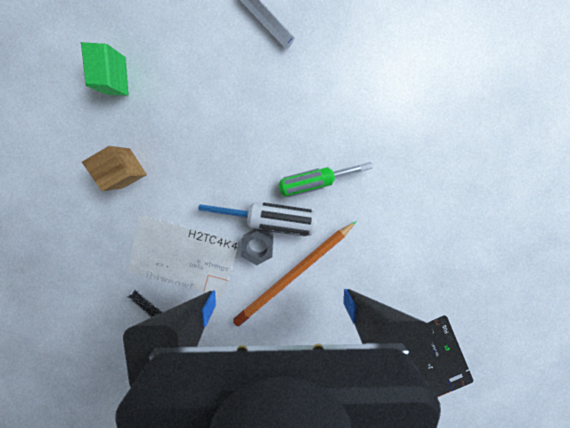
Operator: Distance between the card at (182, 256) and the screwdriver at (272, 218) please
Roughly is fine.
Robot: 91 millimetres.
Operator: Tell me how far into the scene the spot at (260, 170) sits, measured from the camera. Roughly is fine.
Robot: 191 millimetres.
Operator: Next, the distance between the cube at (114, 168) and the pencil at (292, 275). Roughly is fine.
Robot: 157 millimetres.
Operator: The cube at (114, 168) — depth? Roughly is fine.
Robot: 165 millimetres.
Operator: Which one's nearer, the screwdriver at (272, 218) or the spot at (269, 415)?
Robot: The spot at (269, 415).
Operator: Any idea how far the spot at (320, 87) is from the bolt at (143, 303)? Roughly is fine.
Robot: 228 millimetres.
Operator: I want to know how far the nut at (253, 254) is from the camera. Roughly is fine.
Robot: 197 millimetres.
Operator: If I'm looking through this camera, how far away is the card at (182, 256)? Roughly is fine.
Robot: 203 millimetres.
